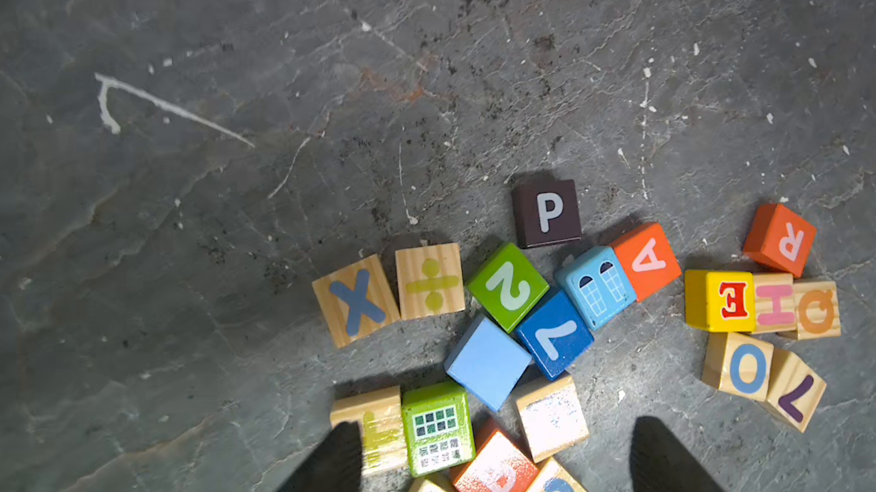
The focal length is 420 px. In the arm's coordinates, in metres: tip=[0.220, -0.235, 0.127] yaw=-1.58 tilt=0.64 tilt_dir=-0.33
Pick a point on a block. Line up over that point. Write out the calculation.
Block: at (647, 261)
Going straight down, the gripper lands at: (448, 357)
Gap right in the image ≈ 0.102 m
Gap up in the image ≈ 0.041 m
Image right, in the arm's axes = (cos(yaw), sin(yaw)) = (cos(-1.58), sin(-1.58)) = (-0.009, -1.000)
Image up, in the arm's axes = (-sin(yaw), cos(yaw)) = (1.000, -0.009)
Move = gap right × image right + gap up × image up = 0.102 × (-0.009, -1.000) + 0.041 × (1.000, -0.009) = (0.040, -0.102) m
Target = tip + move = (0.220, -0.235) + (0.040, -0.102) = (0.260, -0.337) m
Length of the move = √(0.040² + (-0.102)²) = 0.110 m
Lined up before the move (within 0.02 m)? 0.110 ≥ 0.02, so no
